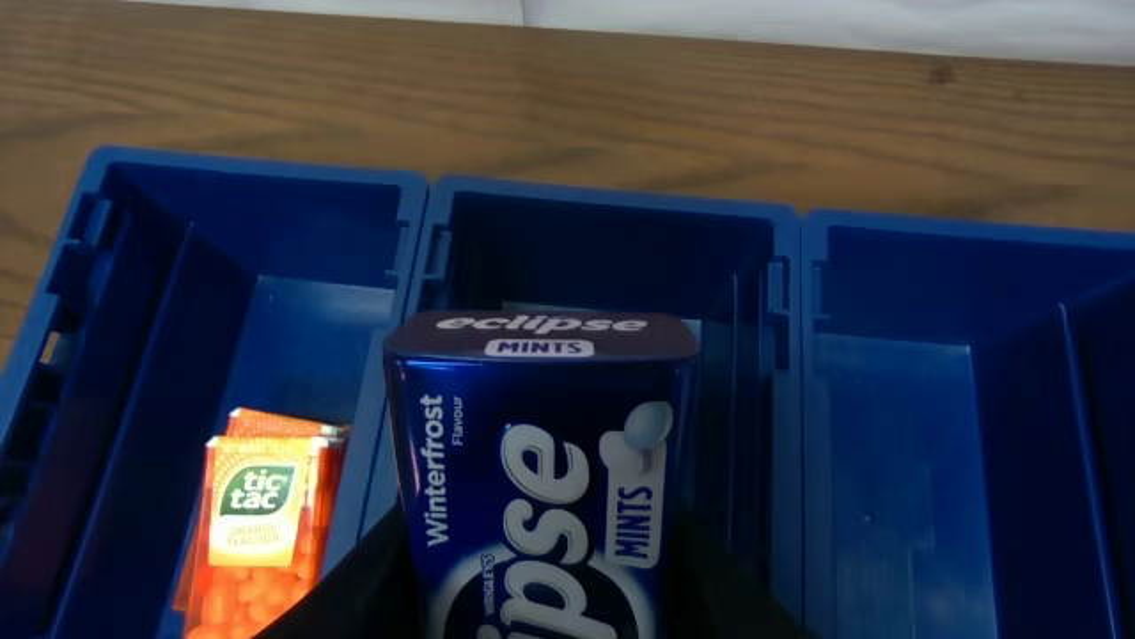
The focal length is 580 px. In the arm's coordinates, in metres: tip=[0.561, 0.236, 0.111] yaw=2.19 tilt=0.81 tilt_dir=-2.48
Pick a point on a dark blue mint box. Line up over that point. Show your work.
Dark blue mint box: at (540, 471)
Going straight down, the gripper lands at: (565, 503)
Offset right in the picture ≈ -0.001 m
Offset up in the picture ≈ 0.003 m
Picture right, in the arm's axes = (cos(yaw), sin(yaw)) = (cos(2.19), sin(2.19)) = (-0.580, 0.814)
Picture up, in the arm's axes = (-sin(yaw), cos(yaw)) = (-0.814, -0.580)
Move = offset right × picture right + offset up × picture up = -0.001 × (-0.580, 0.814) + 0.003 × (-0.814, -0.580) = (-0.002, -0.003) m
Goal = tip + move = (0.561, 0.236) + (-0.002, -0.003) = (0.559, 0.233) m
Distance to move = √((-0.002)² + (-0.003)²) = 0.004 m
Lined up to begin with (within 0.02 m)? 0.004 < 0.02, so yes
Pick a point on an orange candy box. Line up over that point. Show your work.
Orange candy box: at (266, 515)
Going straight down, the gripper lands at: (565, 503)
Offset right in the picture ≈ -0.089 m
Offset up in the picture ≈ -0.004 m
Picture right, in the arm's axes = (cos(yaw), sin(yaw)) = (cos(2.19), sin(2.19)) = (-0.580, 0.814)
Picture up, in the arm's axes = (-sin(yaw), cos(yaw)) = (-0.814, -0.580)
Move = offset right × picture right + offset up × picture up = -0.089 × (-0.580, 0.814) + (-0.004) × (-0.814, -0.580) = (0.055, -0.070) m
Goal = tip + move = (0.561, 0.236) + (0.055, -0.070) = (0.616, 0.166) m
Distance to move = √(0.055² + (-0.070)²) = 0.089 m
Lined up to begin with (within 0.02 m)? 0.089 ≥ 0.02, so no
